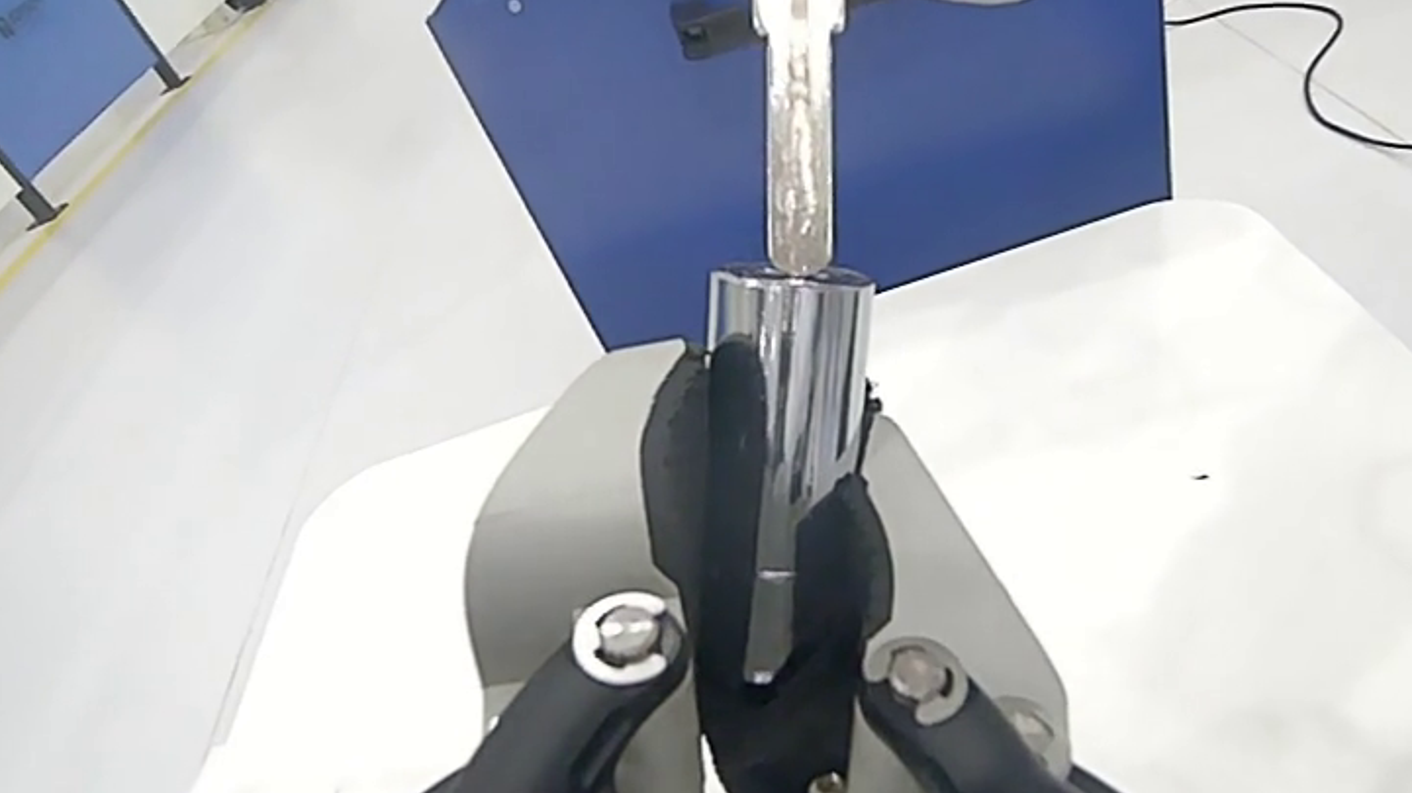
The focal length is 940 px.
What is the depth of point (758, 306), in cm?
11.5
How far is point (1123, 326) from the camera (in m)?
0.48
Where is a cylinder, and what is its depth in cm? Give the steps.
Location: (786, 333)
Edges: (791, 275), (791, 637)
Size in the image = 637 - 275 = 362 px
Physical size ≈ 4.4 cm
Depth = focal length × physical size / size in the image = 940 × 4.4 / 362 = 11.4 cm
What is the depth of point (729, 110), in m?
0.56
